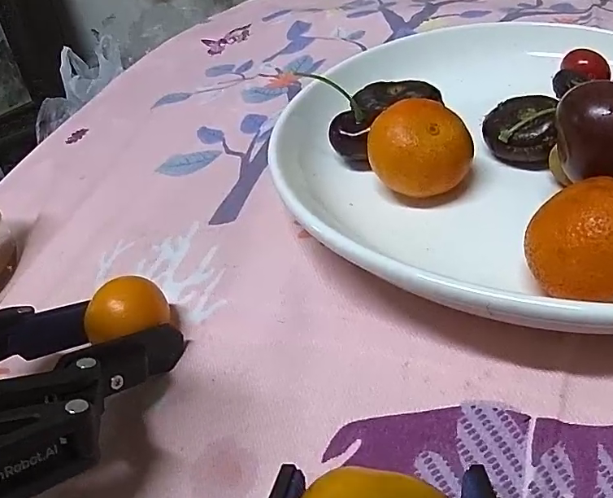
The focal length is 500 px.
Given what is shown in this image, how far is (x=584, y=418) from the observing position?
11.9 cm

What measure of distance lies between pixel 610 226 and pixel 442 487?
8.7 centimetres

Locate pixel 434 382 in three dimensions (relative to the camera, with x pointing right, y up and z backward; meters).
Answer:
(0.038, -0.040, -0.144)

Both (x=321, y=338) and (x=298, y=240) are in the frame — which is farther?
(x=298, y=240)

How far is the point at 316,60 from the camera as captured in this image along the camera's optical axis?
0.388 meters

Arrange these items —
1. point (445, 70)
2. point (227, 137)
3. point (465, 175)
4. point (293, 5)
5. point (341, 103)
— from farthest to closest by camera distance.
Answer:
point (293, 5), point (227, 137), point (445, 70), point (341, 103), point (465, 175)

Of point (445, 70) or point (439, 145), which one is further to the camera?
point (445, 70)

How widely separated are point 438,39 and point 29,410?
11.38 inches

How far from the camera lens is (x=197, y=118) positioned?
0.368m

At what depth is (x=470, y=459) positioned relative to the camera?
122 millimetres

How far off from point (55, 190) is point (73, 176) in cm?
1.8

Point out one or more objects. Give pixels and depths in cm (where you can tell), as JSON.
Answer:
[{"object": "fruit", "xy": [128, 307], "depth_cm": 18.5}, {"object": "white oval plate", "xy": [463, 279]}]

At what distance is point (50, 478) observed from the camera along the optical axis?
0.363 ft

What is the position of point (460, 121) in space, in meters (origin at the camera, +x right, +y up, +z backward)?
(0.059, 0.053, -0.191)

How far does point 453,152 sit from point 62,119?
120.1cm

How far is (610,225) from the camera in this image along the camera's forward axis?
0.395 feet

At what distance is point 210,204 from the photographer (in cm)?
26.5

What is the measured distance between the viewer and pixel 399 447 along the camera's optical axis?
0.133 metres
